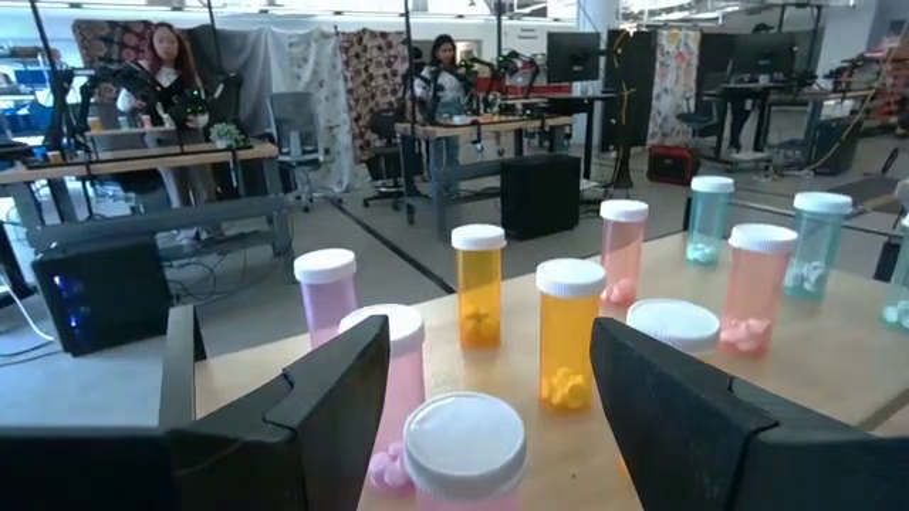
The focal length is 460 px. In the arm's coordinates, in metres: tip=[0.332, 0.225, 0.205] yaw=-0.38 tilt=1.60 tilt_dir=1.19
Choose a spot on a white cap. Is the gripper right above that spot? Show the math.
White cap: at (405, 318)
Where the gripper would land: below the image
Offset right in the image ≈ -0.027 m
Offset up in the image ≈ 0.035 m
Image right, in the arm's axes = (cos(yaw), sin(yaw)) = (cos(-0.38), sin(-0.38)) = (0.929, -0.371)
Image up, in the arm's axes = (-sin(yaw), cos(yaw)) = (0.371, 0.929)
Move = offset right · image right + offset up · image up = -0.027 · (0.929, -0.371) + 0.035 · (0.371, 0.929) = (-0.012, 0.043) m
Goal = tip + move = (0.332, 0.225) + (-0.012, 0.043) = (0.320, 0.268) m
Length of the move = √((-0.012)² + 0.043²) = 0.045 m
Lined up (within 0.02 m)? 0.045 ≥ 0.02, so no
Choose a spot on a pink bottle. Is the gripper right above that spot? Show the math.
Pink bottle: at (761, 242)
Where the gripper would land: below the image
Offset right in the image ≈ 0.128 m
Offset up in the image ≈ 0.103 m
Image right, in the arm's axes = (cos(yaw), sin(yaw)) = (cos(-0.38), sin(-0.38)) = (0.929, -0.371)
Image up, in the arm's axes = (-sin(yaw), cos(yaw)) = (0.371, 0.929)
Move = offset right · image right + offset up · image up = 0.128 · (0.929, -0.371) + 0.103 · (0.371, 0.929) = (0.157, 0.048) m
Goal = tip + move = (0.332, 0.225) + (0.157, 0.048) = (0.489, 0.273) m
Length of the move = √(0.157² + 0.048²) = 0.164 m
Lined up (within 0.02 m)? 0.164 ≥ 0.02, so no
